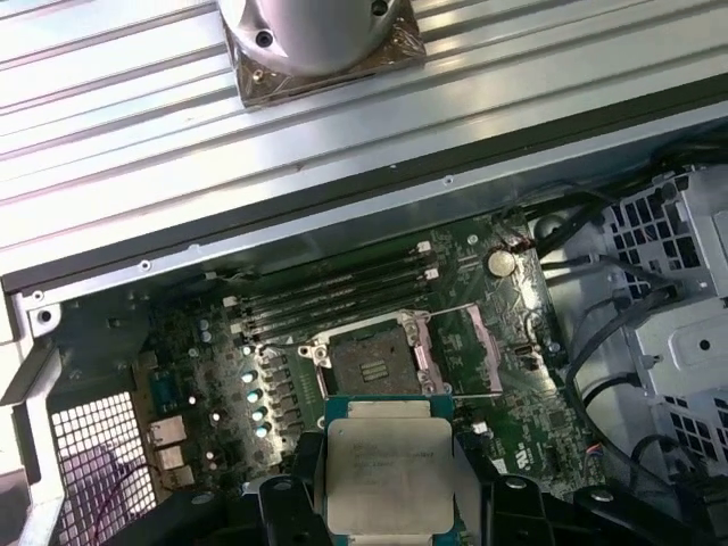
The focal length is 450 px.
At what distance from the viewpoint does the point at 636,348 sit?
0.261m

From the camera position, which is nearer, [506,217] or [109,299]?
[109,299]

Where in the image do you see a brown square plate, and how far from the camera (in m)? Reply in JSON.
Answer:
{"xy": [256, 85], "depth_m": 0.371}

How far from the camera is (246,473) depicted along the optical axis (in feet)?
1.095

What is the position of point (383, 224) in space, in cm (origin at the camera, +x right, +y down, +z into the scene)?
(1.4, -3.4, 28.9)

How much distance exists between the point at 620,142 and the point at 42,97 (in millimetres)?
442

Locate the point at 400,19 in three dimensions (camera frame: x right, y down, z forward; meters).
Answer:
(0.033, -0.213, 0.370)

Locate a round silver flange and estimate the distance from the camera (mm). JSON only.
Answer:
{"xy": [320, 27], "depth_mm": 324}

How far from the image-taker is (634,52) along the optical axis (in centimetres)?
37.2

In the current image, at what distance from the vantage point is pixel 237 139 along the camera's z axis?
0.380 metres

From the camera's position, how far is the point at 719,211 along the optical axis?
0.858ft

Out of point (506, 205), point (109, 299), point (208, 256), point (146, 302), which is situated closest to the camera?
point (208, 256)

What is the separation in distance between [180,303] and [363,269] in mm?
141

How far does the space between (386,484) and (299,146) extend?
0.296m

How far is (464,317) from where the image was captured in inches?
13.36

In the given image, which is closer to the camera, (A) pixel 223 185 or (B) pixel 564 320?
(B) pixel 564 320

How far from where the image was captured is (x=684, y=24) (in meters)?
0.372

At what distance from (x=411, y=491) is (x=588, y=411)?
0.823 feet

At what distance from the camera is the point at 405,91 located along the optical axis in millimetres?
379
